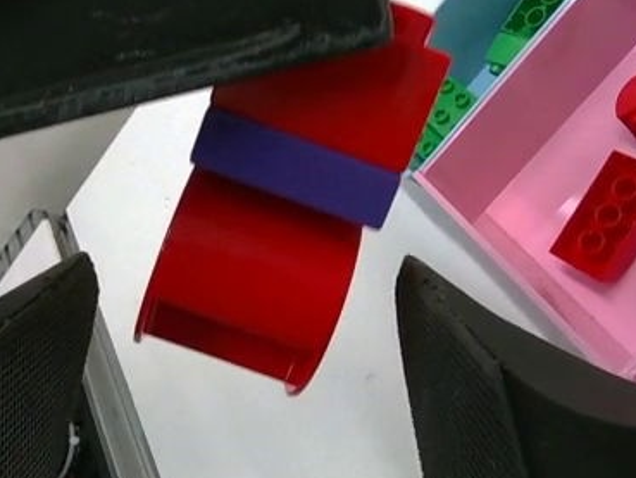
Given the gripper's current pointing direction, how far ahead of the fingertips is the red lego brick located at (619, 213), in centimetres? In the gripper's forward direction, the gap from the tips to the red lego brick located at (619, 213) measures 12.9 centimetres.
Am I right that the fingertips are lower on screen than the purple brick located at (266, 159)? Yes.
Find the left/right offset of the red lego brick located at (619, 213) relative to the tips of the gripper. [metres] Measured left/right from the fingertips, the red lego brick located at (619, 213) sits 0.182 metres right.
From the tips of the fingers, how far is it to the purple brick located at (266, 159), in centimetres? The purple brick located at (266, 159) lies roughly 5.1 centimetres from the fingertips.
